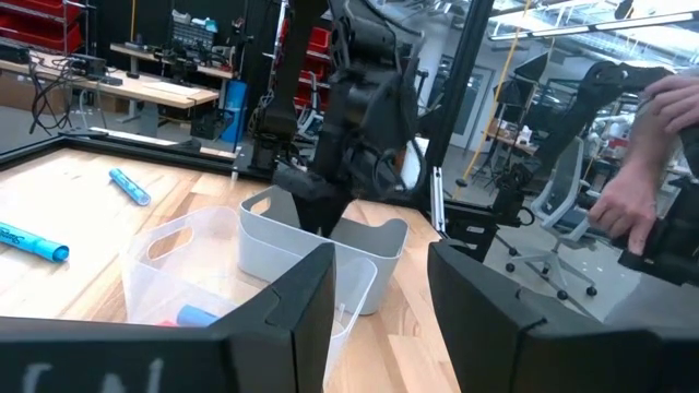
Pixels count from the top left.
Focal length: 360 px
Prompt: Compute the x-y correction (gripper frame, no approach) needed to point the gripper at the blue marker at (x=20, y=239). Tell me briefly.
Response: You'd move 35.5cm to the left and 10.7cm down.

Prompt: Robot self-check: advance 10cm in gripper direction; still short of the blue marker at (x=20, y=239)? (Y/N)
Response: Y

